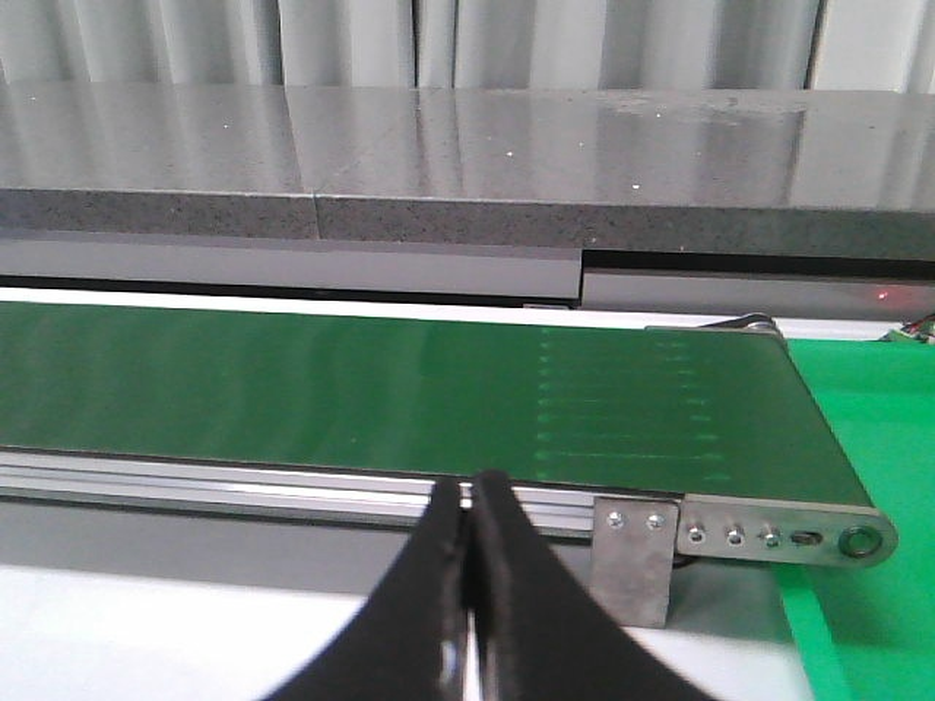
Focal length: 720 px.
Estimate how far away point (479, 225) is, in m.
0.587
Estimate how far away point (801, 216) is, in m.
0.550
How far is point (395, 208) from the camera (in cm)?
58.8
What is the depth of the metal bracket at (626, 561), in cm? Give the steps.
True span ≈ 3.3 cm
Endpoints: (591, 559), (671, 565)
Apparent span = sqrt((671 - 591)^2 + (565 - 559)^2) = 80 px
Depth = focal length * true span / apparent span = 720 * 3.3 / 80 = 29.7 cm
